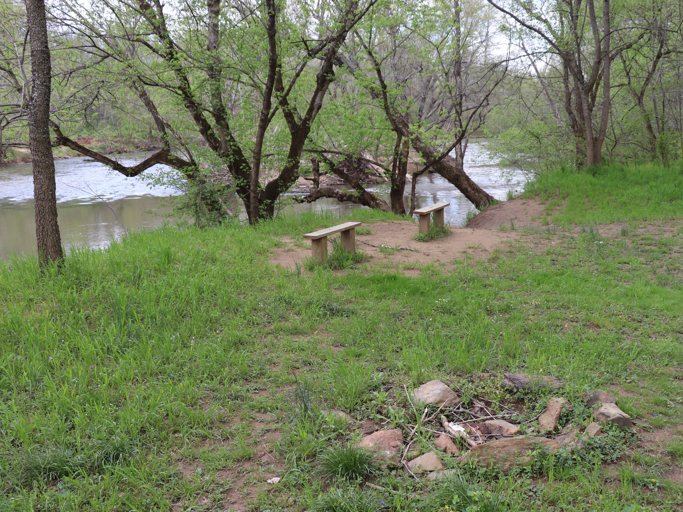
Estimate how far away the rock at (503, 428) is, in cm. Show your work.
Edge pixels: (484, 424), (519, 429)
True span ≈ 21.8 cm
Apparent span = sqrt((519 - 484)^2 + (429 - 424)^2) = 35 px
Focal length ≈ 520 px
Distance from the camera = focal length * true span / apparent span = 520 * 21.8 / 35 = 323.9 cm
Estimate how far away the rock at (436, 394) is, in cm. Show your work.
Edge pixels: (413, 393), (460, 400)
True span ≈ 32.8 cm
Apparent span = sqrt((460 - 413)^2 + (400 - 393)^2) = 48 px
Distance from the camera = focal length * true span / apparent span = 520 * 32.8 / 48 = 355.3 cm
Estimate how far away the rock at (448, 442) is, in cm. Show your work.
Edge pixels: (436, 439), (459, 452)
True span ≈ 15.9 cm
Apparent span = sqrt((459 - 436)^2 + (452 - 439)^2) = 26 px
Distance from the camera = focal length * true span / apparent span = 520 * 15.9 / 26 = 318.0 cm
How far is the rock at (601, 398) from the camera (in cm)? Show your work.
Edge pixels: (585, 402), (615, 397)
True span ≈ 20.1 cm
Apparent span = sqrt((615 - 585)^2 + (402 - 397)^2) = 30 px
Distance from the camera = focal length * true span / apparent span = 520 * 20.1 / 30 = 348.4 cm
